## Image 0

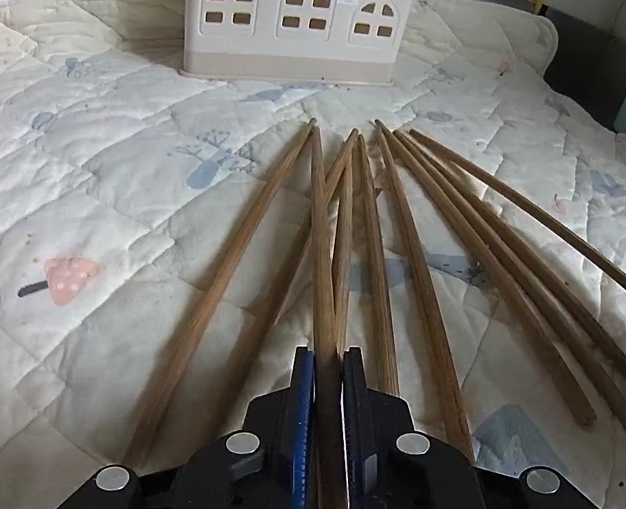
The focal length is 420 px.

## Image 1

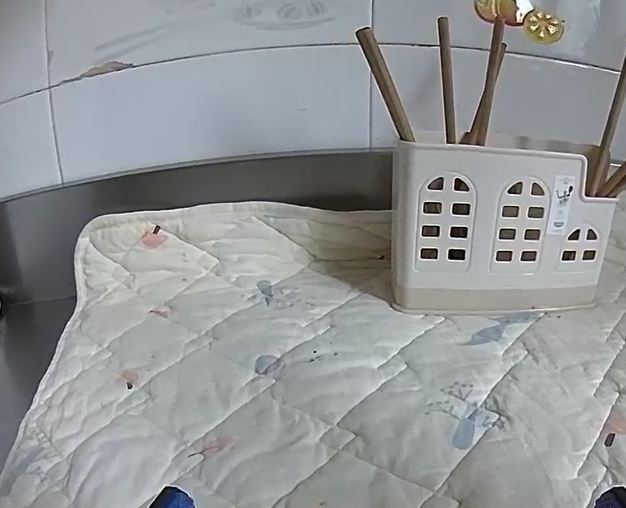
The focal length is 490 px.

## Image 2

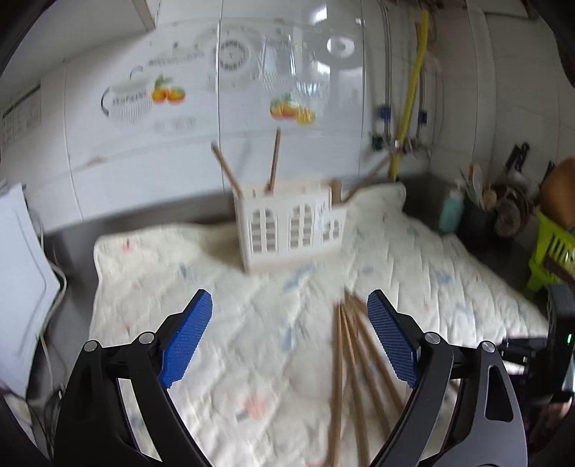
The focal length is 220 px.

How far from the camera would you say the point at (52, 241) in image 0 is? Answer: The point at (52, 241) in image 0 sits 0.169m from the camera.
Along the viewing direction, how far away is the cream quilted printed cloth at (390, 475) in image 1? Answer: Relative to the camera, the cream quilted printed cloth at (390, 475) in image 1 sits at a depth of 0.240m.
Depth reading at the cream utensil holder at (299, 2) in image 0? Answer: The cream utensil holder at (299, 2) in image 0 is at a depth of 0.290m.
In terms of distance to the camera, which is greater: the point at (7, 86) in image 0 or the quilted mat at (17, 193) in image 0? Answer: Of the point at (7, 86) in image 0 and the quilted mat at (17, 193) in image 0, the more distant from the viewpoint is the point at (7, 86) in image 0.
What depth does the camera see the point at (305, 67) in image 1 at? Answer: The point at (305, 67) in image 1 lies at roughly 0.456m from the camera.
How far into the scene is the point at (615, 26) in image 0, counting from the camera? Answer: The distance from the camera to the point at (615, 26) in image 0 comes out to 0.493m.
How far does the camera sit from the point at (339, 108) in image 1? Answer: Measured from the camera, the point at (339, 108) in image 1 is 0.473m away.
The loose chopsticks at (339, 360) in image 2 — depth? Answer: The loose chopsticks at (339, 360) in image 2 is at a depth of 0.227m.
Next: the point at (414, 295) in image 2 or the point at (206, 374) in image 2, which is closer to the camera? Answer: The nearer to the camera, of the point at (414, 295) in image 2 and the point at (206, 374) in image 2, is the point at (206, 374) in image 2.
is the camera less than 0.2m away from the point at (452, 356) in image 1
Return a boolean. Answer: False
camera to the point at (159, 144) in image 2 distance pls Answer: The point at (159, 144) in image 2 appears at a camera distance of 0.331m.
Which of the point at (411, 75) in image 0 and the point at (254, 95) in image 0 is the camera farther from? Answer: Comparing the point at (254, 95) in image 0 and the point at (411, 75) in image 0, the more distant object is the point at (411, 75) in image 0.
